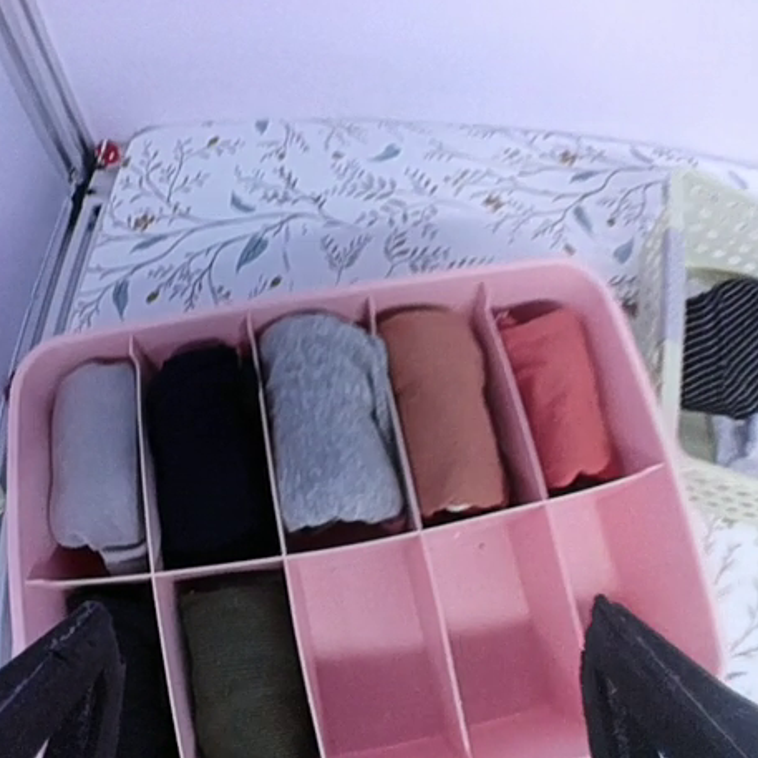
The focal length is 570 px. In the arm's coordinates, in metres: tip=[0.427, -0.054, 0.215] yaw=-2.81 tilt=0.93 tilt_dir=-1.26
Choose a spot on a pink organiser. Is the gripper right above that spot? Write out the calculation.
Pink organiser: pixel (440, 634)
Spot straight below the gripper: (344, 631)
Error right in the picture: about 0.042 m
Error up in the picture: about -0.002 m
Picture right, in the arm's axes = (cos(yaw), sin(yaw)) = (cos(-2.81), sin(-2.81)) = (-0.946, -0.326)
Picture up, in the arm's axes = (-sin(yaw), cos(yaw)) = (0.326, -0.946)
Move = error right * picture right + error up * picture up = 0.042 * (-0.946, -0.326) + (-0.002) * (0.326, -0.946) = (-0.040, -0.012) m
Target = tip + move = (0.427, -0.054) + (-0.040, -0.012) = (0.387, -0.066) m
Distance to move = sqrt((-0.040)^2 + (-0.012)^2) = 0.042 m
Lined up (within 0.02 m)? 0.042 >= 0.02, so no
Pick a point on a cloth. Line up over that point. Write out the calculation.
Cloth: pixel (325, 369)
Spot straight below the gripper: (344, 631)
Error right in the picture: about -0.010 m
Error up in the picture: about 0.116 m
Picture right, in the arm's axes = (cos(yaw), sin(yaw)) = (cos(-2.81), sin(-2.81)) = (-0.946, -0.326)
Picture up, in the arm's axes = (-sin(yaw), cos(yaw)) = (0.326, -0.946)
Move = error right * picture right + error up * picture up = -0.010 * (-0.946, -0.326) + 0.116 * (0.326, -0.946) = (0.047, -0.106) m
Target = tip + move = (0.427, -0.054) + (0.047, -0.106) = (0.474, -0.160) m
Distance to move = sqrt(0.047^2 + (-0.106)^2) = 0.116 m
Lined up to begin with (within 0.02 m)? 0.116 >= 0.02, so no
